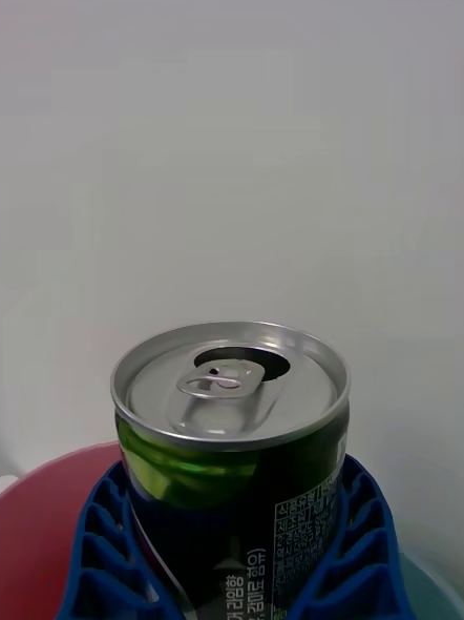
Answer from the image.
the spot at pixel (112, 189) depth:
31 cm
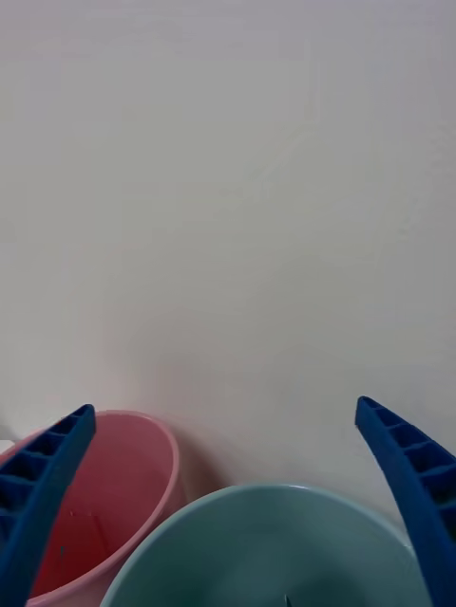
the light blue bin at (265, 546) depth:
24 cm
